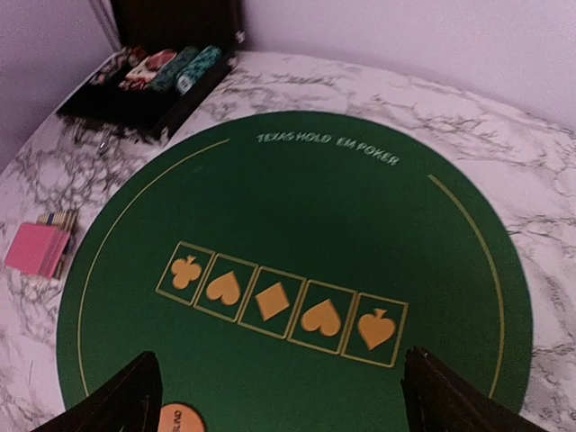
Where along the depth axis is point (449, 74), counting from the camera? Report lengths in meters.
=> about 0.375 m
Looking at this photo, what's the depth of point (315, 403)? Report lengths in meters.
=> about 0.208 m
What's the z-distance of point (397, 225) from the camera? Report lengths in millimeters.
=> about 279 mm
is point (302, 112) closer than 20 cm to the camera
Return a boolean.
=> false
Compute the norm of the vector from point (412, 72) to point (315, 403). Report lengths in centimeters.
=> about 44.3 cm
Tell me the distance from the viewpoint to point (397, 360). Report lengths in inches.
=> about 8.5 in
